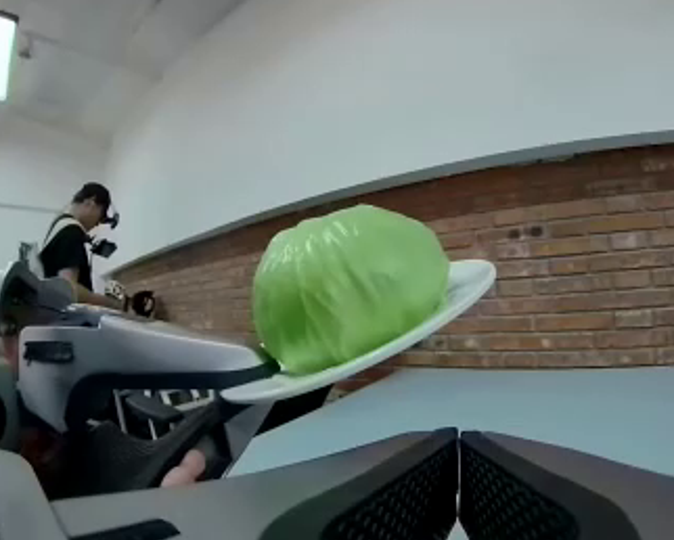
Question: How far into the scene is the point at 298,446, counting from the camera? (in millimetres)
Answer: 572 mm

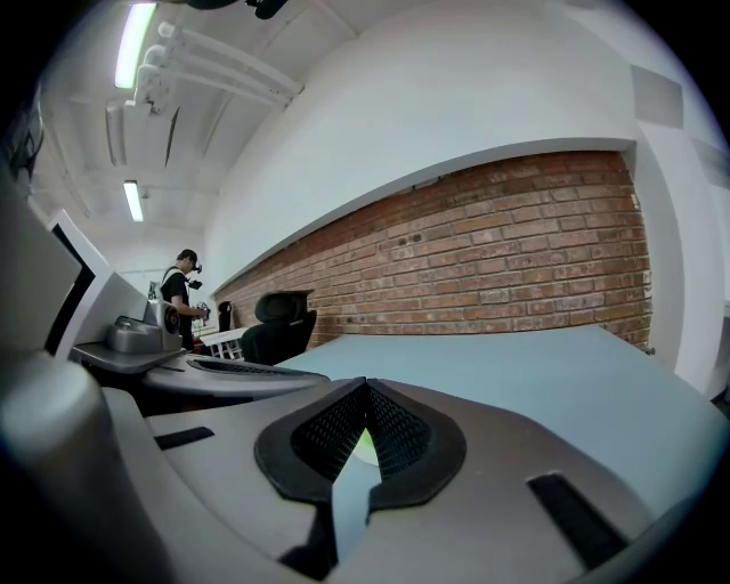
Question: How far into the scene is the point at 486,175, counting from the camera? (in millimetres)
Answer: 516 mm

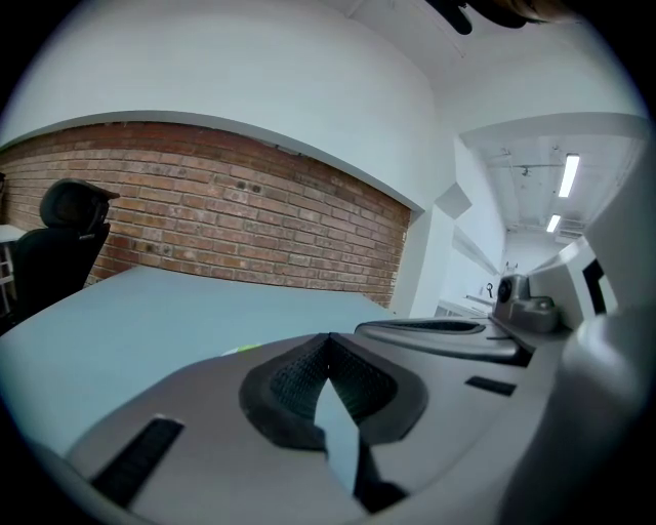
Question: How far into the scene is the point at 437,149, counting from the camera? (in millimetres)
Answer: 885 mm

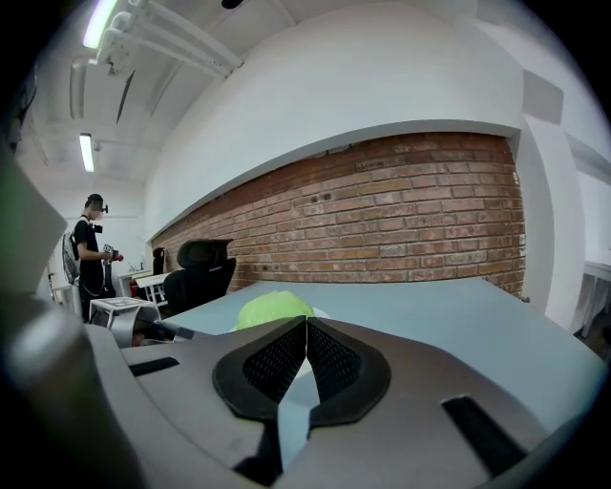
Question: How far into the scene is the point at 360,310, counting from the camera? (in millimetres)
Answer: 413 mm

